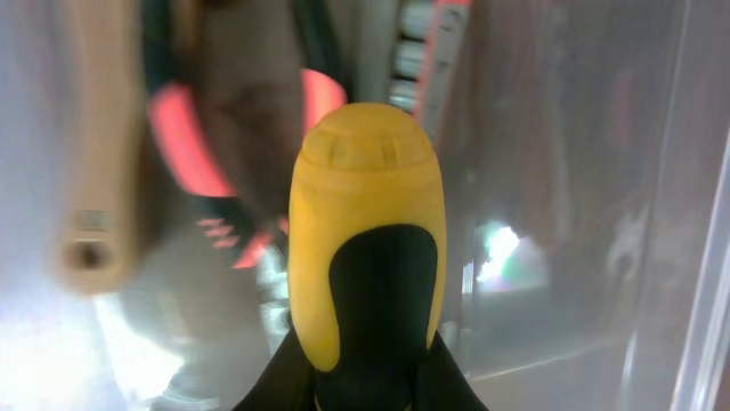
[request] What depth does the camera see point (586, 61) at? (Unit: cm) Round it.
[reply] Around 17 cm.
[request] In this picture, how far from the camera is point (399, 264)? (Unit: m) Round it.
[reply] Around 0.07 m.
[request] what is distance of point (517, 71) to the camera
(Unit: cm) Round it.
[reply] Around 16 cm.
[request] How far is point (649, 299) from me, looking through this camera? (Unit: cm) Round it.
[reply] Around 20 cm.
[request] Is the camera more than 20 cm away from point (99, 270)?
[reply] No.
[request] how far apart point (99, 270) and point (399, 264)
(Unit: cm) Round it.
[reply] Around 13 cm.
